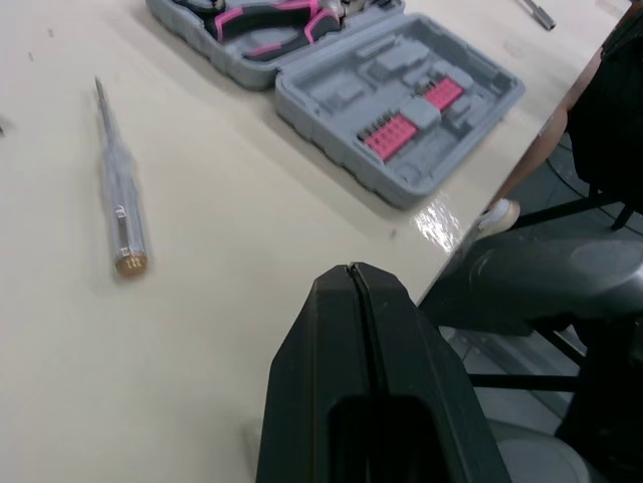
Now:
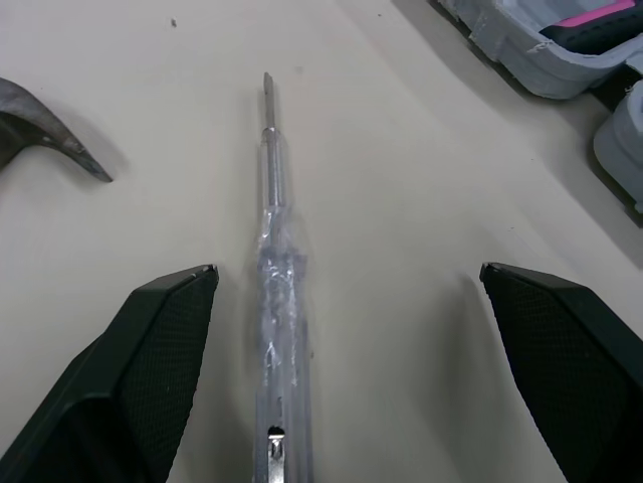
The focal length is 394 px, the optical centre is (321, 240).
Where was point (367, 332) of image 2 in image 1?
[165, 183]
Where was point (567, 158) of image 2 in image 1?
[263, 112]
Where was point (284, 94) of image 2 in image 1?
[108, 89]
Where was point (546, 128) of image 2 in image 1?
[252, 100]
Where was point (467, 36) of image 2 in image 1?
[210, 62]
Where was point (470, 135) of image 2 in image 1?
[214, 104]
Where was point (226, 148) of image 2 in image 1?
[76, 114]
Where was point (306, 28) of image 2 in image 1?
[118, 59]
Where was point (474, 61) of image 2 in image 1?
[215, 73]
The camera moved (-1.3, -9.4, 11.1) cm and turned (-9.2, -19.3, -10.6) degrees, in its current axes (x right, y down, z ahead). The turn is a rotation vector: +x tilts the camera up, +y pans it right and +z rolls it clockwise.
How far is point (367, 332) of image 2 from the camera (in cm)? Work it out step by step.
Match in image 1: (165, 183)
Lens distortion: small
With the camera's turn undone = (165, 183) rotated by (9.2, 19.3, 10.6) degrees = (320, 107)
Shift in y = 107 − 332 = -225 px
Pixels from centre = 107 − 240 = -133 px
Depth = (focal length × move down − pixels from centre × move ahead) / shift = (394 × (-9.4) − (-133) × 11.1) / (-225) = (-3703.6 − (-1476.3)) / (-225) = -2227.3 / (-225) = 9.9 cm
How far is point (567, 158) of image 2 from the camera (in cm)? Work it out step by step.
Match in image 1: (263, 112)
Lens distortion: small
With the camera's turn undone = (263, 112) rotated by (9.2, 19.3, 10.6) degrees = (431, 38)
Shift in x = 431 − 567 = -136 px
Pixels from centre = 431 − 321 = 110 px
Depth = (focal length × move right − pixels from centre × move ahead) / shift = (394 × (-1.3) − 110 × 11.1) / (-136) = (-512.2 − 1221) / (-136) = -1733.2 / (-136) = 12.7 cm
